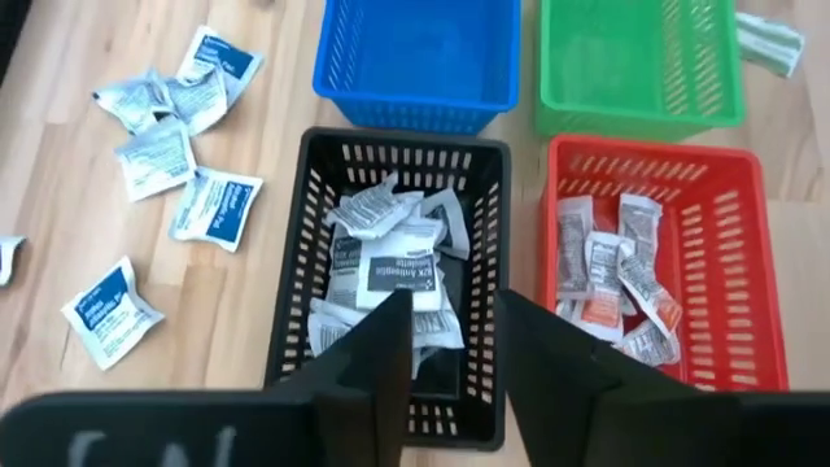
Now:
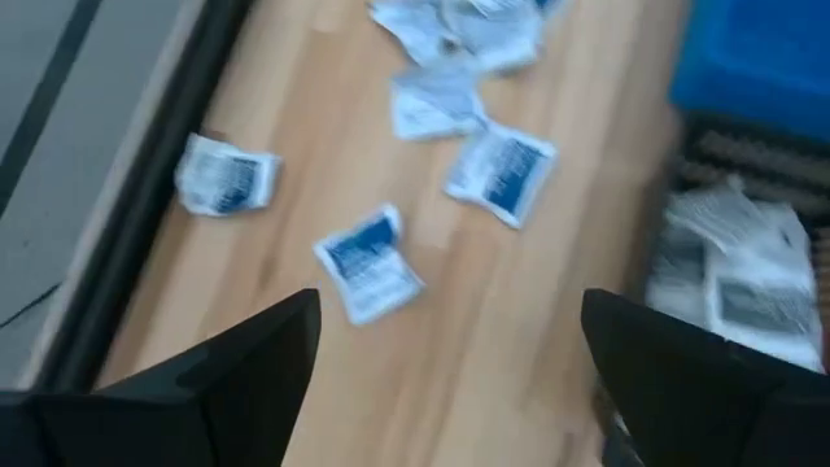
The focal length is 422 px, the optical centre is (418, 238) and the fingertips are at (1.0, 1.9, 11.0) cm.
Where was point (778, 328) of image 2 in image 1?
[414, 286]
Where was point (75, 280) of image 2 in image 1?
out of view
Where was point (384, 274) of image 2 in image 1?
[125, 318]
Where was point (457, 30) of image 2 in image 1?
[168, 102]
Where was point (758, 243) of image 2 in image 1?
[396, 222]
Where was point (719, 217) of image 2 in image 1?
[368, 208]
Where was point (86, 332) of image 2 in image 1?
out of view
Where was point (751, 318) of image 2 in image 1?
[393, 283]
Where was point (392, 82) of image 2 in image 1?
[119, 155]
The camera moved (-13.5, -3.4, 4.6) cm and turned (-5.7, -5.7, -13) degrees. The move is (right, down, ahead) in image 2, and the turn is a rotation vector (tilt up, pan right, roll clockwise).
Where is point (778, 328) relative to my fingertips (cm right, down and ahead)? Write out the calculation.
In image 1: (414, 286)
Lens distortion: small
Corrected for the turn = (414, 286) rotated by (5.7, 5.7, 13) degrees = (450, 247)
Parallax in x = 450 − 778 = -328 px
Pixels from centre = 450 − 418 = 32 px
Depth = (focal length × move right − pixels from centre × move ahead) ÷ parallax = (422 × (-13.5) − 32 × 4.6) ÷ (-328) = (-5697 − 147.2) ÷ (-328) = -5844.2 ÷ (-328) = 17.8 cm
Right of the camera ≈ 15.4 cm
Down from the camera ≈ 3.9 cm
Offset = (right, down, depth) − fingertips = (15.4, 3.9, 17.8) − (1.0, 1.9, 11.0) = (14.4, 2.0, 6.8) cm
If I closed now, would that point be between the fingertips? no
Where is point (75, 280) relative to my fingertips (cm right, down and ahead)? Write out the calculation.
In image 1: out of view, so can't triangulate
Depth ≈ 21.6 cm
Right of the camera ≈ -17.8 cm
Down from the camera ≈ 2.2 cm
Offset = (right, down, depth) − fingertips = (-17.8, 2.2, 21.6) − (1.0, 1.9, 11.0) = (-18.8, 0.3, 10.6) cm
If I closed now, would that point be between the fingertips? no
